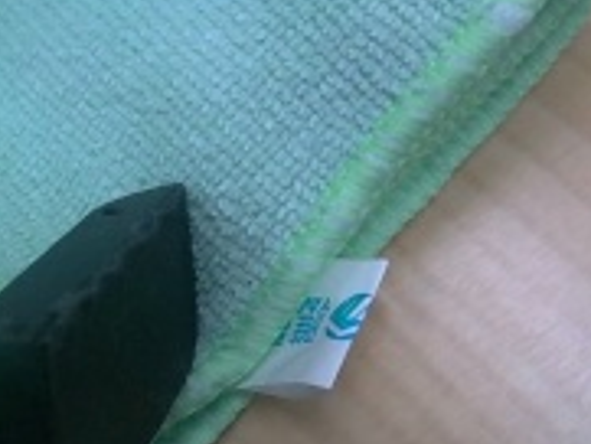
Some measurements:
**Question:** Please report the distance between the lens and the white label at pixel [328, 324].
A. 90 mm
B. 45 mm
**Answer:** A

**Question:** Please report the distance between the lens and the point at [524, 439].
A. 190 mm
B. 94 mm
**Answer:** B

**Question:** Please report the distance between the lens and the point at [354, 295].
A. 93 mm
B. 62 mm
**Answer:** A

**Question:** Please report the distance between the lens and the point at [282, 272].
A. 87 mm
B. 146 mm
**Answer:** A

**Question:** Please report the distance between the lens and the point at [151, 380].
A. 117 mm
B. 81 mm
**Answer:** B

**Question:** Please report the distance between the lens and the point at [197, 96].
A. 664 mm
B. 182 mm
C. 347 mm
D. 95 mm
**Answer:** D

